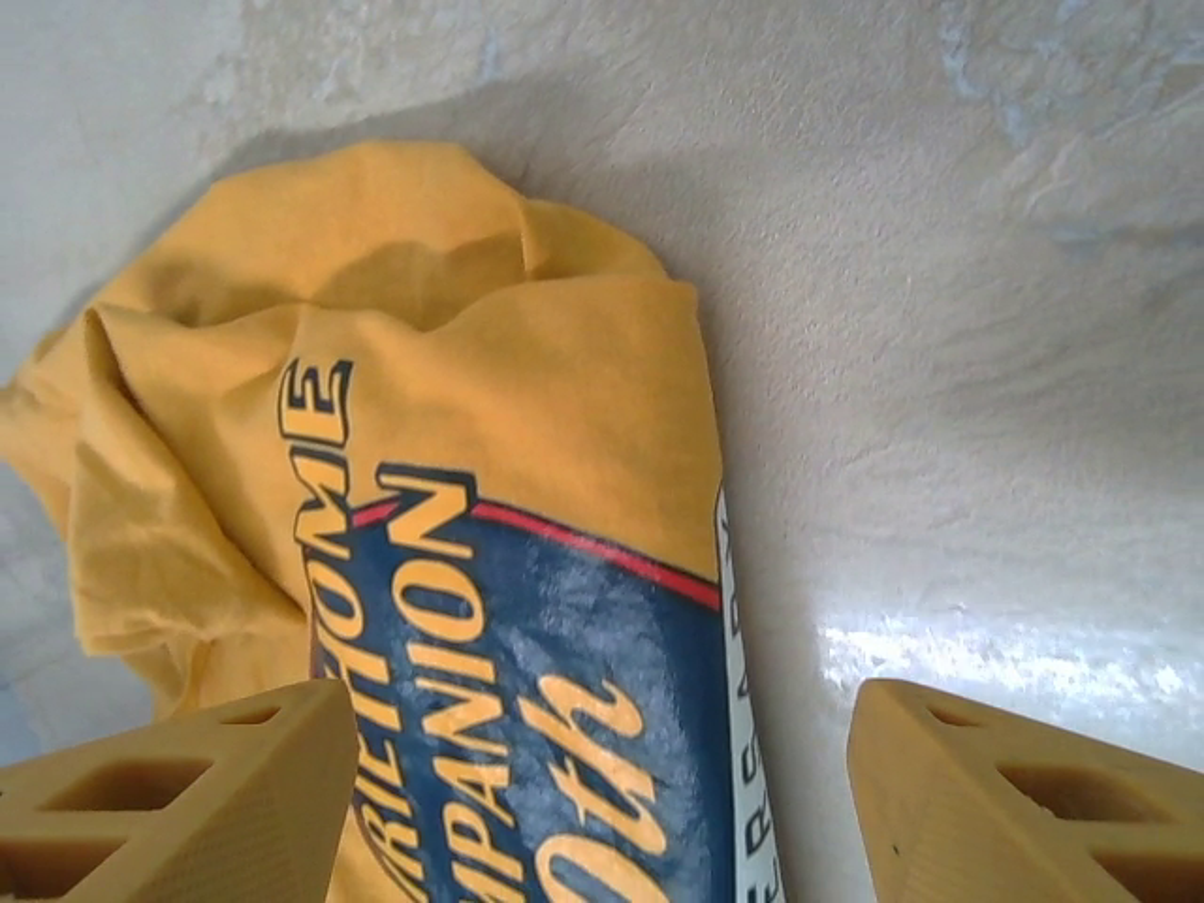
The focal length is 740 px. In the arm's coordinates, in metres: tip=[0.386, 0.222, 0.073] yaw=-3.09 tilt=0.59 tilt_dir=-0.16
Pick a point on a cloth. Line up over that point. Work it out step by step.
Cloth: pixel (379, 433)
Going straight down, the gripper lands at: (783, 531)
Error right in the image ~ -0.070 m
Error up in the image ~ 0.017 m
Image right, in the arm's axes = (cos(yaw), sin(yaw)) = (cos(-3.09), sin(-3.09)) = (-0.999, -0.052)
Image up, in the arm's axes = (-sin(yaw), cos(yaw)) = (0.052, -0.999)
Move = error right * image right + error up * image up = -0.070 * (-0.999, -0.052) + 0.017 * (0.052, -0.999) = (0.071, -0.013) m
Goal = tip + move = (0.386, 0.222) + (0.071, -0.013) = (0.457, 0.209) m
Distance to move = sqrt(0.071**2 + (-0.013)**2) = 0.072 m
Lined up before moving (within 0.02 m)? 0.072 >= 0.02, so no
